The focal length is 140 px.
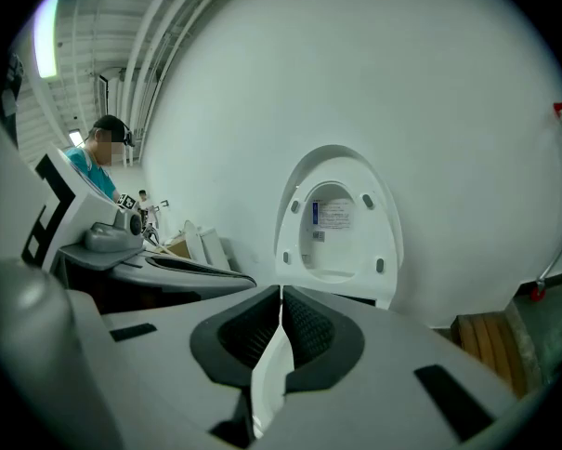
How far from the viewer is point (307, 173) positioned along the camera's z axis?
495mm

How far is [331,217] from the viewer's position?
1.572ft

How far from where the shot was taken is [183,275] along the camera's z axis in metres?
0.069

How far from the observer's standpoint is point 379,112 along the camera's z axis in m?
0.324

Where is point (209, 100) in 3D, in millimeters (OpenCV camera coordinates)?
(-542, -918, 771)

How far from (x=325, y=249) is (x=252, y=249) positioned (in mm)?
596

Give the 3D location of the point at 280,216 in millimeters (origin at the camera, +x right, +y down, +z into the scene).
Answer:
(-4, -33, 519)

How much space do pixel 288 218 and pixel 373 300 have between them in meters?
0.406

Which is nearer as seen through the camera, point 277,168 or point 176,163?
point 277,168

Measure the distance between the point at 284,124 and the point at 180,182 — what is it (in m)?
1.386

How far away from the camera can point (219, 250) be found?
41.71 inches

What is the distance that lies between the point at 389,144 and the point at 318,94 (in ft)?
1.074

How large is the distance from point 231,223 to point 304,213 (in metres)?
0.675

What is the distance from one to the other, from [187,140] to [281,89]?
1.082 meters

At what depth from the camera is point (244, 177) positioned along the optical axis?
2.547 feet

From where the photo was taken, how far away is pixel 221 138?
0.798 meters

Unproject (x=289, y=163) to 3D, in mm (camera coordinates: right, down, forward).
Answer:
(36, -273, 588)

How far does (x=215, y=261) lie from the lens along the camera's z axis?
1031 mm

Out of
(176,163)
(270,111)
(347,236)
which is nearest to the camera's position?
(347,236)

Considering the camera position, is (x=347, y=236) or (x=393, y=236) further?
(x=347, y=236)

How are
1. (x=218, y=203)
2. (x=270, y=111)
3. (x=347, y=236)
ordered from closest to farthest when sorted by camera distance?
(x=347, y=236)
(x=270, y=111)
(x=218, y=203)

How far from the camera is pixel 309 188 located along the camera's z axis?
451mm

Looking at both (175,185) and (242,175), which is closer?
(242,175)
